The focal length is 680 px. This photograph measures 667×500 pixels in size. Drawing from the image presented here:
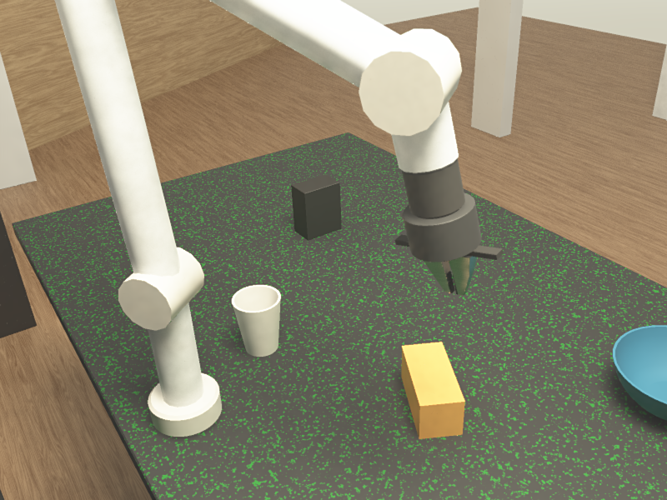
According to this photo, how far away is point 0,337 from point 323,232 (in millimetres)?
1476

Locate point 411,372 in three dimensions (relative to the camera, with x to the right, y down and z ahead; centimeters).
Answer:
(9.7, 15.2, 84.3)

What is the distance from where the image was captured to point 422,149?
0.553m

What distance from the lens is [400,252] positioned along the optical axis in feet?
3.941

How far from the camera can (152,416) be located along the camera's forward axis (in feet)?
2.741

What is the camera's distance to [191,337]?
31.54 inches

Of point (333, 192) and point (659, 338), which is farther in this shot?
point (333, 192)

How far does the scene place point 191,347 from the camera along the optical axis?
805 millimetres

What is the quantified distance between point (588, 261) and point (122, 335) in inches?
30.27

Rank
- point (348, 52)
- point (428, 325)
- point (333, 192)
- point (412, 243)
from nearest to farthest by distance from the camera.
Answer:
point (348, 52) < point (412, 243) < point (428, 325) < point (333, 192)

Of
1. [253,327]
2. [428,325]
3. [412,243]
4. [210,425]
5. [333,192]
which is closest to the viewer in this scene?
[412,243]

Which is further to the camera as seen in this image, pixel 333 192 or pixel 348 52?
pixel 333 192

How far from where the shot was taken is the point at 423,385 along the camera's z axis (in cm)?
82.1

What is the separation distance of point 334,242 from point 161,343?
0.517 meters

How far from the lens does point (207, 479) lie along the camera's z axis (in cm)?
77.7

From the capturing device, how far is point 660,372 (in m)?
0.891

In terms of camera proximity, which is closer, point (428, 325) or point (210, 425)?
point (210, 425)

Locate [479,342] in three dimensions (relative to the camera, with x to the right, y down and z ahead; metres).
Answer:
(0.210, 0.132, 0.974)

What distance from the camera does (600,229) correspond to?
8.848 ft

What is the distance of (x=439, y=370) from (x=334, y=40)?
0.461 m

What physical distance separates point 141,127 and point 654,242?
2.391 metres

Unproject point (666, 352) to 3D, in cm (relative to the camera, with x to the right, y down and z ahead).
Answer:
(44.0, 13.6, 89.7)

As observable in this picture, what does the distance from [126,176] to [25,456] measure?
1.390 m
